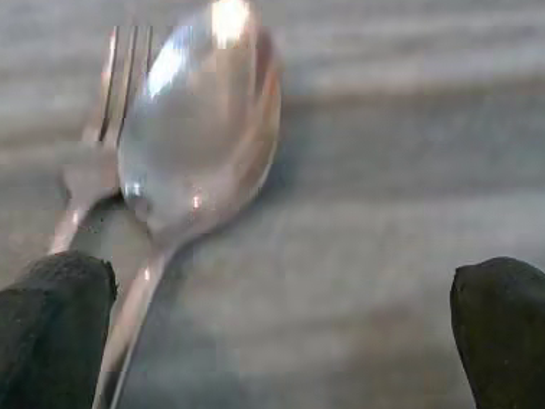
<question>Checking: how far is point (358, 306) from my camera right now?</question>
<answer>11.2 cm</answer>
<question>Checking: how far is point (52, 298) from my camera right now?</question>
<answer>7.4 cm</answer>
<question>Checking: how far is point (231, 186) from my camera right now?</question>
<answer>13.0 cm</answer>
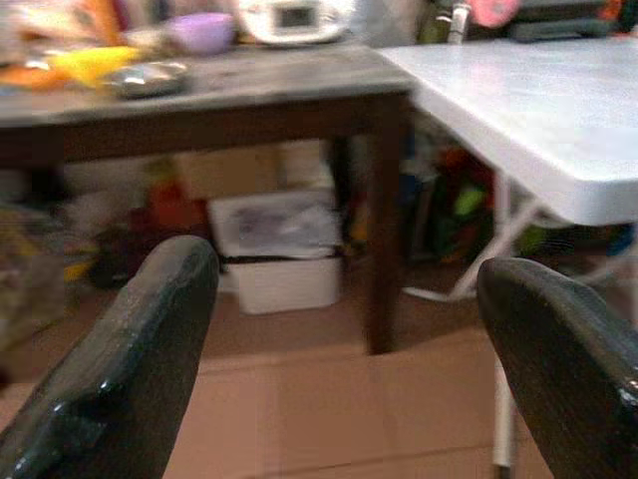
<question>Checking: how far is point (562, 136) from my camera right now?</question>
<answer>38.5 cm</answer>
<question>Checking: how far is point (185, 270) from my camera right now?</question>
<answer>8.1 cm</answer>
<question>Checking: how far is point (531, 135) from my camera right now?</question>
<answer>40.4 cm</answer>
